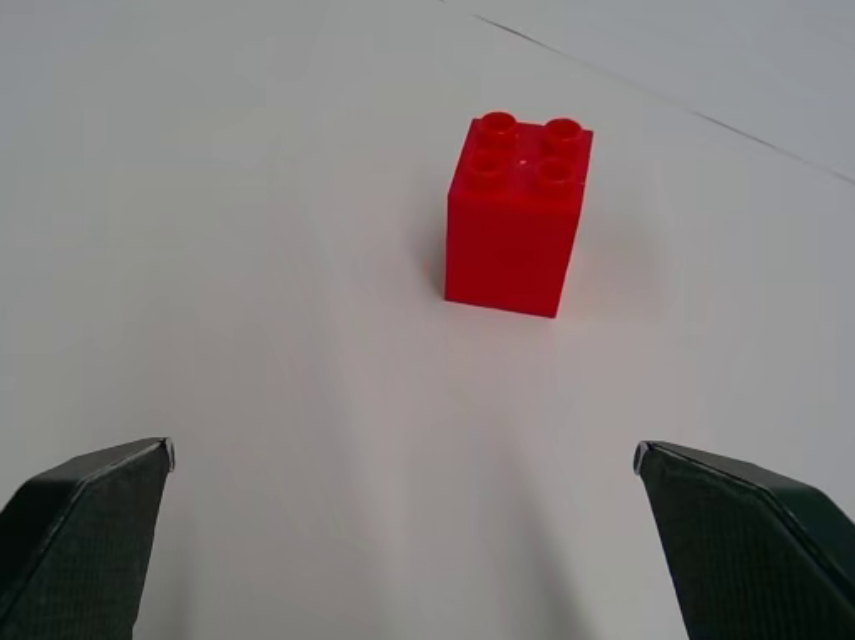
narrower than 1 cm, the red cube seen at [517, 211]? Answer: No.
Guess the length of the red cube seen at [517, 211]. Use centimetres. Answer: About 4.7 cm.
